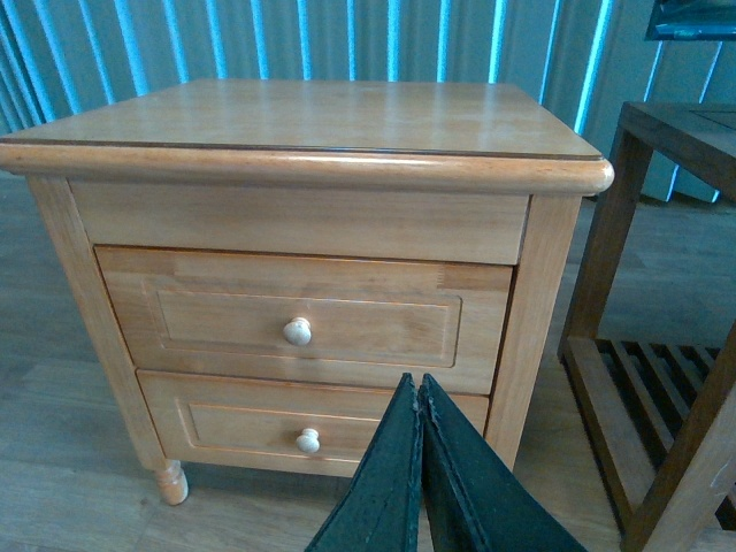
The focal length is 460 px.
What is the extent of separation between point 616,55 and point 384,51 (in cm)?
72.8

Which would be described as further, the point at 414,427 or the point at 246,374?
the point at 246,374

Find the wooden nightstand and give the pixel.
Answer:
(309, 121)

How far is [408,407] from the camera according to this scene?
0.09m

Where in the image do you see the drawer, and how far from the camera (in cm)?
(303, 312), 42.5 cm

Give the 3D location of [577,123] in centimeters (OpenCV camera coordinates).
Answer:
(70.2, -53.2, 152.8)

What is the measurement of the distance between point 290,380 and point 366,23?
1363mm

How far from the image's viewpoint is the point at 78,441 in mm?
752

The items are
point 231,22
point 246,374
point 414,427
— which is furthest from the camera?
point 231,22

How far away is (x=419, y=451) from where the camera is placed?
0.08 meters

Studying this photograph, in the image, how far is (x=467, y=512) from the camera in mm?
62

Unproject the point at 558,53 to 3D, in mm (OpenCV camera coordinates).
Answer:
(602, -726, 1444)

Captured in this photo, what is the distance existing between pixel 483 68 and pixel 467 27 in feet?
0.45

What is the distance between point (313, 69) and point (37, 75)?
37.09 inches

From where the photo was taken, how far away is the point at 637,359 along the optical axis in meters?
0.86

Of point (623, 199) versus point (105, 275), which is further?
point (623, 199)

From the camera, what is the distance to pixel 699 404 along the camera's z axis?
0.45m

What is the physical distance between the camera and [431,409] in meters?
0.08

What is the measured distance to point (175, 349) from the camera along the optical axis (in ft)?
1.54
